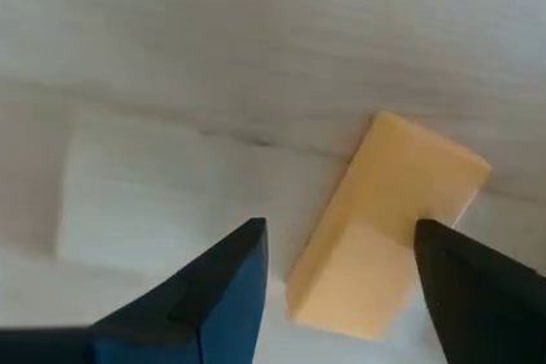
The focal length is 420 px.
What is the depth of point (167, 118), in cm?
10.4
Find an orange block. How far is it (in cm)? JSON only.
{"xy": [388, 224], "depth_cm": 11.1}
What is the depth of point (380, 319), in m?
0.122
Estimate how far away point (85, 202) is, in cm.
11.0
